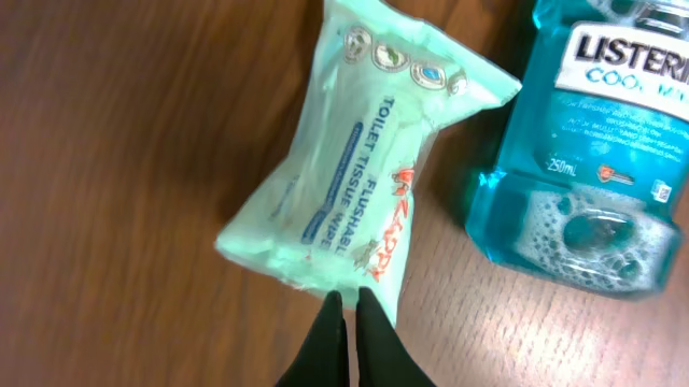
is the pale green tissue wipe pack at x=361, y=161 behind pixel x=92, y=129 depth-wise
No.
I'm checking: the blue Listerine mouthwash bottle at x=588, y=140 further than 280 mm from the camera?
No.
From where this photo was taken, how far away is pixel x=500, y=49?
161 mm.
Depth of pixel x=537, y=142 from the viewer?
137 mm.
